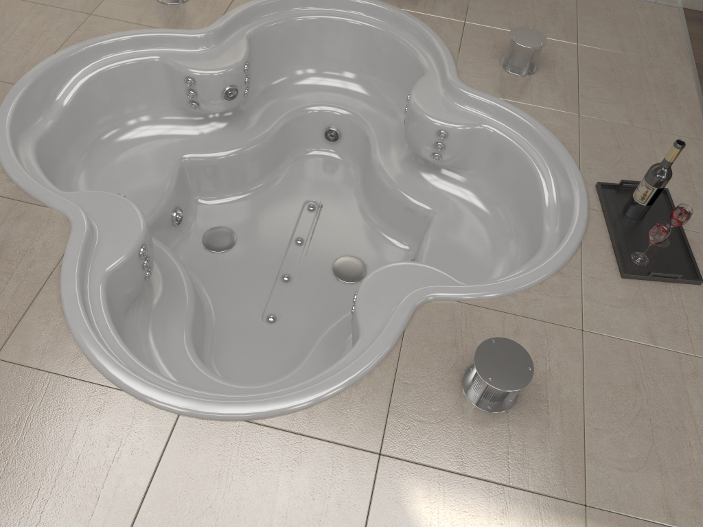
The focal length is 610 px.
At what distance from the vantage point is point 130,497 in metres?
1.37

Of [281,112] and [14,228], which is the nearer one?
[14,228]

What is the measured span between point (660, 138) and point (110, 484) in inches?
86.0

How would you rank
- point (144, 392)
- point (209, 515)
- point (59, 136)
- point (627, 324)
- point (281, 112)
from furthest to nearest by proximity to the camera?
point (281, 112)
point (59, 136)
point (627, 324)
point (144, 392)
point (209, 515)

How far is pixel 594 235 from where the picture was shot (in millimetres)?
1972

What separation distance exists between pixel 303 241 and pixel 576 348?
1345mm

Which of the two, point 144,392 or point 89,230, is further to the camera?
point 89,230

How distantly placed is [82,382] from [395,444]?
0.80 m

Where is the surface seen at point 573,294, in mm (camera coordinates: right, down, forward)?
(664, 91, 1821)

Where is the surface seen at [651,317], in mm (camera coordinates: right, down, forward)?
(885, 159, 1793)

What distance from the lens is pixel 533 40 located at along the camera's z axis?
7.89ft

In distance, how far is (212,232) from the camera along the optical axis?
2.66 metres

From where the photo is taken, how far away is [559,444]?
5.02 ft

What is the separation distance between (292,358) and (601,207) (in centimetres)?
123

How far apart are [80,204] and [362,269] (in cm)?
115

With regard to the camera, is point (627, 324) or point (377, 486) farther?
point (627, 324)

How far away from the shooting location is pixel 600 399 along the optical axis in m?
1.62

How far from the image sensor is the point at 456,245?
242 centimetres

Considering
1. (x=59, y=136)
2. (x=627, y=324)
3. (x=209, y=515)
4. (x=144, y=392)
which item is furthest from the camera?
(x=59, y=136)

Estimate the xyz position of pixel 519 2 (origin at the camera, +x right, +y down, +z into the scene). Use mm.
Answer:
(781, -1215, 2831)

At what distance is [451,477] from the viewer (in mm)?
1455

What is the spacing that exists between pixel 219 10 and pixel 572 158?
1.57m

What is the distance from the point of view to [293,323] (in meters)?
2.42
